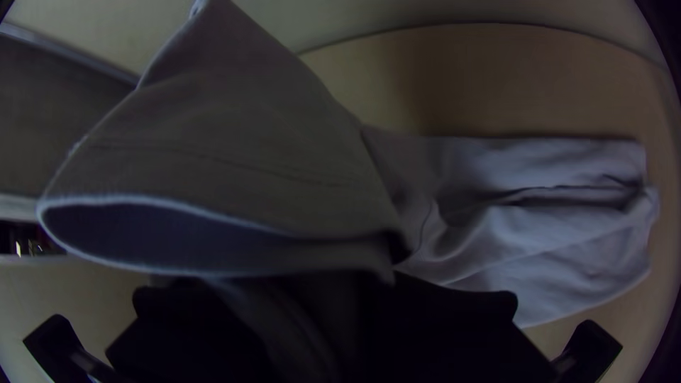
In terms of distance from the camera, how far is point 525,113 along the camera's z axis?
19.5cm

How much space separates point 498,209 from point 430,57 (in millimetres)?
190

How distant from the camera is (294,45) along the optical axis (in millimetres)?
302

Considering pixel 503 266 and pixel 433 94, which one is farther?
pixel 433 94

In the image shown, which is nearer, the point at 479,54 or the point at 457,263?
the point at 457,263

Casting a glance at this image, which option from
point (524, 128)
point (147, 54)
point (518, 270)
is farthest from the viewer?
point (147, 54)

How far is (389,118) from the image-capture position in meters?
0.251

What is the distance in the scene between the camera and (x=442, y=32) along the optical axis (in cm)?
23.5

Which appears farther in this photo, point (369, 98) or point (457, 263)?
point (369, 98)

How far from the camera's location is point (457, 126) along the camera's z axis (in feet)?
0.733

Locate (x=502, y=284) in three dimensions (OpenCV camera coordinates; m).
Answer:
(0.171, 0.087, 0.179)

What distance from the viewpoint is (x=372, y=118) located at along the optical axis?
10.13 inches

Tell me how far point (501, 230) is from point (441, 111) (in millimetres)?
136

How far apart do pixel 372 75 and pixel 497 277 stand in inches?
10.16

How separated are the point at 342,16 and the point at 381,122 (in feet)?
0.507

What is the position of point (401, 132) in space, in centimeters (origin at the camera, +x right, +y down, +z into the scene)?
(8.1, -6.6, 24.5)

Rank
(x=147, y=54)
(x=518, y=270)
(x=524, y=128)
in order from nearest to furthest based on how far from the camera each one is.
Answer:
(x=518, y=270), (x=524, y=128), (x=147, y=54)

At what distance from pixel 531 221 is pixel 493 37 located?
0.768ft

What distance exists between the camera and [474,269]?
0.183 m

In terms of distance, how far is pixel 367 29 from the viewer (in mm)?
276

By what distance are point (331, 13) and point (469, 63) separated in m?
0.179

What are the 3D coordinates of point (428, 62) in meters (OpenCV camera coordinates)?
(0.122, -0.155, 0.239)

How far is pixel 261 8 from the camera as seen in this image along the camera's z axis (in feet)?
0.738
